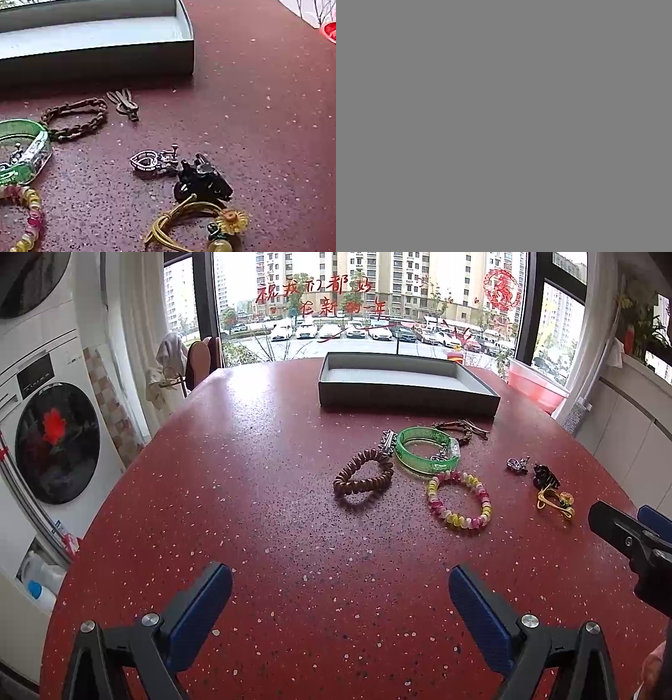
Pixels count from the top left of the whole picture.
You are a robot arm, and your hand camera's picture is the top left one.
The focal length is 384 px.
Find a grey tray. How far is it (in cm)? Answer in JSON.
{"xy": [72, 56], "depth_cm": 37.1}
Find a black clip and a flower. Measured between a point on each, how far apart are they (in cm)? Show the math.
Black clip: pixel (201, 182), depth ≈ 23.5 cm
Flower: pixel (197, 230), depth ≈ 22.6 cm
Gap across the image ≈ 2.9 cm
Depth gap = 23.5 - 22.6 = 0.9 cm
Distance = sqrt(gap across the image^2 + depth gap^2) = sqrt(2.9^2 + 0.9^2) = 3.0 cm
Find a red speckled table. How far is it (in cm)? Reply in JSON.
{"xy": [327, 168], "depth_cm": 25.6}
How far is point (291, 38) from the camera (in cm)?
45.0
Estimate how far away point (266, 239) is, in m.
0.214
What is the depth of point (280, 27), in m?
0.485
